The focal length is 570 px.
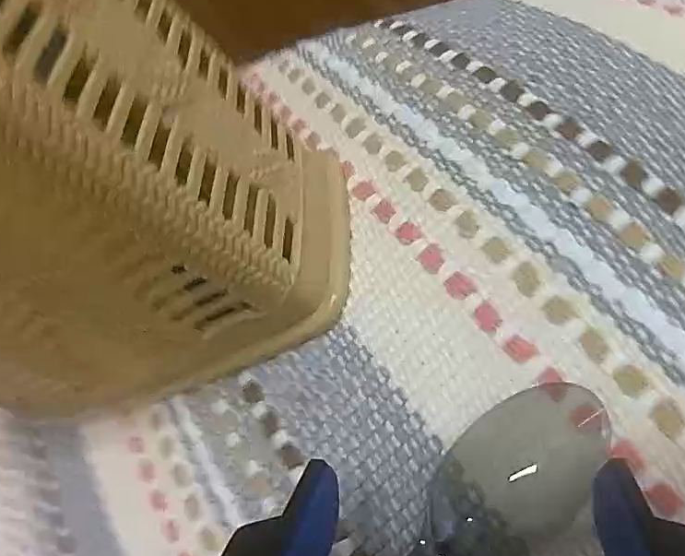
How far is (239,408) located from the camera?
17.4cm

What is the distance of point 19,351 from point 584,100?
184 millimetres

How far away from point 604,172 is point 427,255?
0.054 m

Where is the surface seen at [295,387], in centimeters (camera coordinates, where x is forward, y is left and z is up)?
(16.5, 1.4, -3.2)

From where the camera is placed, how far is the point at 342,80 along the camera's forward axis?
210 millimetres

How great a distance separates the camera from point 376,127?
18.9 centimetres

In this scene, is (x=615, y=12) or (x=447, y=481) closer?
(x=447, y=481)

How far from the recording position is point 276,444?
16.1cm

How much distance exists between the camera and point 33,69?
0.084m

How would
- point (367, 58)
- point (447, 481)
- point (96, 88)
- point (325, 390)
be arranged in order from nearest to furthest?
point (96, 88) → point (447, 481) → point (325, 390) → point (367, 58)

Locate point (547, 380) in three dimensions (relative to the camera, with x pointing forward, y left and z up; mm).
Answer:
(125, -48, -24)

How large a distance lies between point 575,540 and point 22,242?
138 millimetres

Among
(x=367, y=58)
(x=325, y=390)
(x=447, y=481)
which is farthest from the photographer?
(x=367, y=58)

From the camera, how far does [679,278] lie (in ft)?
0.382

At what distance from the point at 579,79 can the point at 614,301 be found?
0.243 ft

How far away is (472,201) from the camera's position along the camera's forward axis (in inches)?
6.17

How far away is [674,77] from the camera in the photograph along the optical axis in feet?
0.451

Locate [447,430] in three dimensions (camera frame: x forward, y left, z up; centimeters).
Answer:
(13.4, -2.5, -3.7)

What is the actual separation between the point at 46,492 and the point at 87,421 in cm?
4.7

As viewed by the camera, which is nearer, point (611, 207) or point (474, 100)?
point (611, 207)

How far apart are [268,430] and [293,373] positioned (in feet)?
0.060

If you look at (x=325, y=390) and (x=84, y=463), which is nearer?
(x=325, y=390)

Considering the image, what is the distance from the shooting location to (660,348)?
11.3 centimetres
